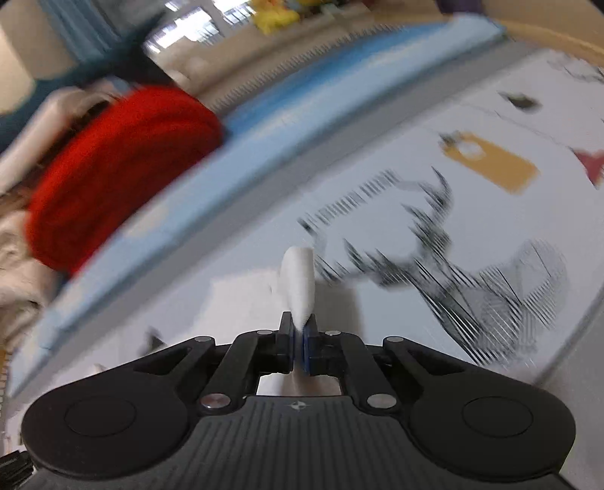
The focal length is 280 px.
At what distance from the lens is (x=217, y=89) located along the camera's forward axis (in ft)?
2.902

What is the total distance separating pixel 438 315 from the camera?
7.17 inches

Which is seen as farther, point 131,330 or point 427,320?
point 131,330

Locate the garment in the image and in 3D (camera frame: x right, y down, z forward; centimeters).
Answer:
[298,279], at (-0.1, 1.5, 16.3)

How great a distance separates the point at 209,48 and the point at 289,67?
0.340 metres

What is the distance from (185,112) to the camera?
49.7 cm

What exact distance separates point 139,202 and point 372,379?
0.630 m

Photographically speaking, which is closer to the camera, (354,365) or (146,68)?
(354,365)

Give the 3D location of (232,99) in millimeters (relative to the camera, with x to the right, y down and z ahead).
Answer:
(-245, -562, 897)

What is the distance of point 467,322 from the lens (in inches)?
6.62

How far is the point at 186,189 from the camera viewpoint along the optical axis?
488mm

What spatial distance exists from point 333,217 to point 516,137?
0.250m

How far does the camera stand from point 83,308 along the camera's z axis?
43.4 cm

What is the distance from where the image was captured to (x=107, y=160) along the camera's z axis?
0.452 metres

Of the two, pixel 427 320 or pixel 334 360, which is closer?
pixel 334 360

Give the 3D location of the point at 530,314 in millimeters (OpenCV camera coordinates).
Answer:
(161, 43, 145)

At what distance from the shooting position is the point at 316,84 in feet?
1.944

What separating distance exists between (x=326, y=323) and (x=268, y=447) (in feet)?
0.594
